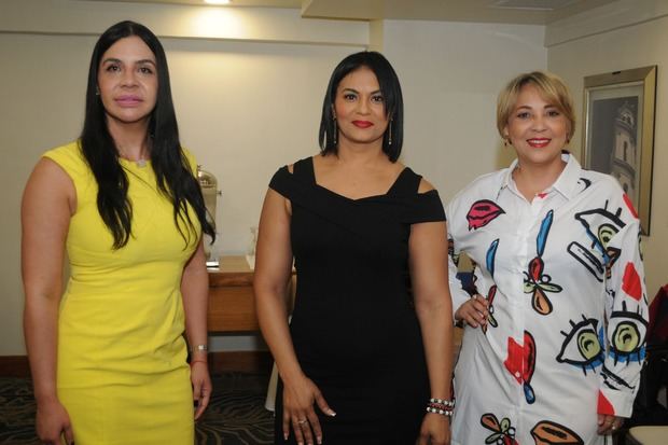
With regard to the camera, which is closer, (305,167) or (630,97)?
(305,167)

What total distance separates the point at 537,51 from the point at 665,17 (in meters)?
1.12

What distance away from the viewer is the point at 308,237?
181 centimetres

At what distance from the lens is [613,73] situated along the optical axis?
371cm

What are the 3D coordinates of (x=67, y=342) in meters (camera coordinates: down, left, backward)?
(0.28, 0.62, -1.69)

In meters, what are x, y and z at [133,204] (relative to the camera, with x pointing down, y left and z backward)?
(-0.04, 0.48, -1.74)

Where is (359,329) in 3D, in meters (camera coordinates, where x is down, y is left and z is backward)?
(0.27, -0.06, -1.81)

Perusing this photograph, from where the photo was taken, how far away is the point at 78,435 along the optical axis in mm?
1710

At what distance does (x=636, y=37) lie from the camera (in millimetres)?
3568

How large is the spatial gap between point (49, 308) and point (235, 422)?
2448mm

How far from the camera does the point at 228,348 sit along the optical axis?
4820 millimetres

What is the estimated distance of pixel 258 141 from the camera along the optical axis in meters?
4.69

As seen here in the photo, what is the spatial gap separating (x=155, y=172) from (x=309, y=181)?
393 mm

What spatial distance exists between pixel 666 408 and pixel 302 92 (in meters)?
2.82

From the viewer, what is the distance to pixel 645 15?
11.3 feet

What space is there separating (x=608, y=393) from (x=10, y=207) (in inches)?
151

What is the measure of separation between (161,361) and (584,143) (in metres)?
2.93

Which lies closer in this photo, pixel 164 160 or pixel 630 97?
pixel 164 160

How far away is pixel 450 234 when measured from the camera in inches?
83.5

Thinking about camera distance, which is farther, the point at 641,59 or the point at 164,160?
the point at 641,59

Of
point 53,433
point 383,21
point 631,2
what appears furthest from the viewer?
point 383,21

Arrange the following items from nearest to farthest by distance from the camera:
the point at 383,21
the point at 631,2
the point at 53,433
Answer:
the point at 53,433 < the point at 631,2 < the point at 383,21

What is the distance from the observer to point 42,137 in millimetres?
4480
